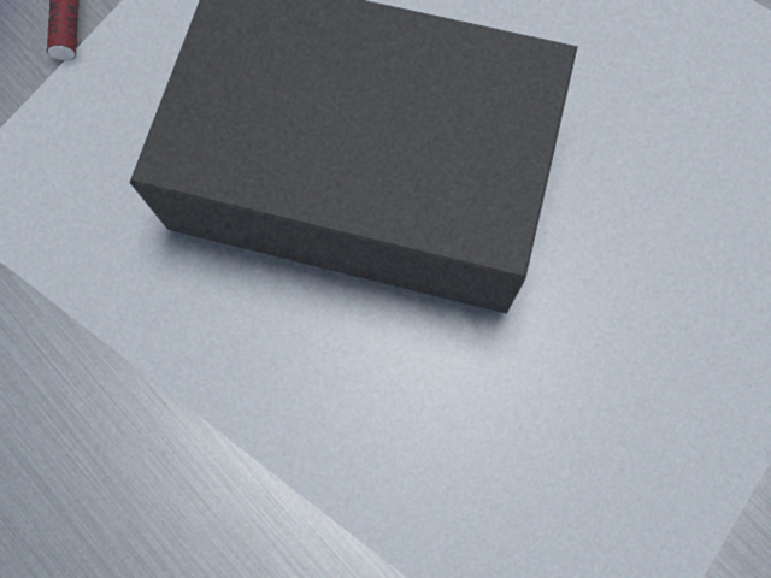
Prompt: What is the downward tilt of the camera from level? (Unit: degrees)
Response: Roughly 74°

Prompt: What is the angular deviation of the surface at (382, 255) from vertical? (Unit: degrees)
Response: Roughly 0°

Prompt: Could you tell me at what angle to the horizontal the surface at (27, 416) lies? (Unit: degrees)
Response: Roughly 0°

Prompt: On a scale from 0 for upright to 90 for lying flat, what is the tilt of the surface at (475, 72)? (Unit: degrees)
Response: Roughly 90°

